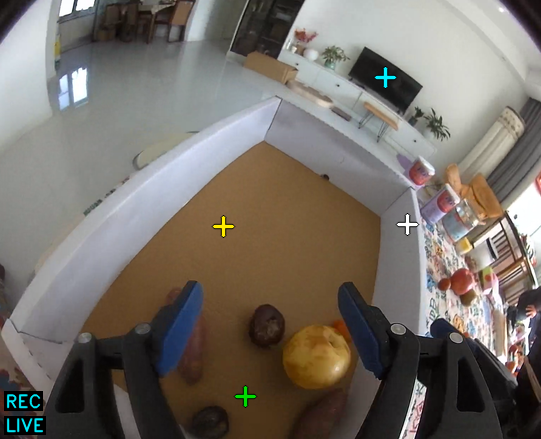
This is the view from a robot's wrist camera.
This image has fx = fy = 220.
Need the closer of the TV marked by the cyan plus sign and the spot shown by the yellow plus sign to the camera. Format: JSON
{"answer": "spot shown by the yellow plus sign"}

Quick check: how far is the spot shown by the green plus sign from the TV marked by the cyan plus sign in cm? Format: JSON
{"answer_cm": 305.1}

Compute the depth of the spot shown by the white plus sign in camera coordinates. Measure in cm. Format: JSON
{"answer_cm": 29.3}

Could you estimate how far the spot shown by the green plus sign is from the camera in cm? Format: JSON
{"answer_cm": 15.7}

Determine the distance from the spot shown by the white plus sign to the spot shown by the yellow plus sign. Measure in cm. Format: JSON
{"answer_cm": 27.1}

